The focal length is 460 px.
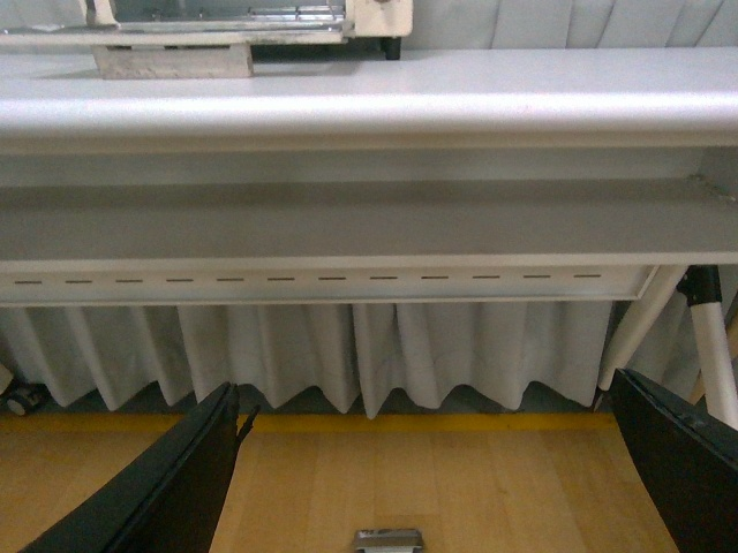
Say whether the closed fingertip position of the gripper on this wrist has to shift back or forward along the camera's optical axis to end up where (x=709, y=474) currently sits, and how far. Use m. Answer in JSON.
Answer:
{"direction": "back", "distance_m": 0.027}

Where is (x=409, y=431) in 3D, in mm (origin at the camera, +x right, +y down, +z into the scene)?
(81, 301, 924)

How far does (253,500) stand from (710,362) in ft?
2.692

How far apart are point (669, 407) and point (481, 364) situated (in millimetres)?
894

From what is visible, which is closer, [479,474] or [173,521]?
[173,521]

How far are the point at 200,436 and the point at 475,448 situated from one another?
900mm

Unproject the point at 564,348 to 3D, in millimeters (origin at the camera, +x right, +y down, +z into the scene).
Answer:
(396, 135, 931)

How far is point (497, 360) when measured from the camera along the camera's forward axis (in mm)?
922

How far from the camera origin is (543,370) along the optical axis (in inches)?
37.99

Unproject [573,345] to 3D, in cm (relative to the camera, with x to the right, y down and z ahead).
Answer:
(40.8, 12.6, 91.5)

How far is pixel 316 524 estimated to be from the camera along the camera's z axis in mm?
791

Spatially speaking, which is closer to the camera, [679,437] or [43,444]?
[679,437]

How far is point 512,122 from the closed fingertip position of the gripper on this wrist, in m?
0.247

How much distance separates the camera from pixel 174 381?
3.160ft

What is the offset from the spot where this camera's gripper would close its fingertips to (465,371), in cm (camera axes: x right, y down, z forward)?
(19.4, 16.7, 87.1)

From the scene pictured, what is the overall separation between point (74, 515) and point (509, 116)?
29.9cm

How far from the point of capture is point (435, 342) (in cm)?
94.6

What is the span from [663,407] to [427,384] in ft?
2.847

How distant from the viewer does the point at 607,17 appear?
650mm

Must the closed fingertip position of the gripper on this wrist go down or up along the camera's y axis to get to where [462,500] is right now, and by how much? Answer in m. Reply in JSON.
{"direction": "down", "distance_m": 0.374}

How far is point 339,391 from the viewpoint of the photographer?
3.098 feet

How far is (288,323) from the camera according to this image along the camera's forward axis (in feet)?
2.976

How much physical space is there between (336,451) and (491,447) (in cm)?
30.4

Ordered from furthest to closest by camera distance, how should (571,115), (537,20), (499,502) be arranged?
(499,502)
(537,20)
(571,115)

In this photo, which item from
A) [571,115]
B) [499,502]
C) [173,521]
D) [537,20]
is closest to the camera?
[173,521]

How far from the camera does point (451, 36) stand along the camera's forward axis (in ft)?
2.135

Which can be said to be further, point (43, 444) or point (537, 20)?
point (43, 444)
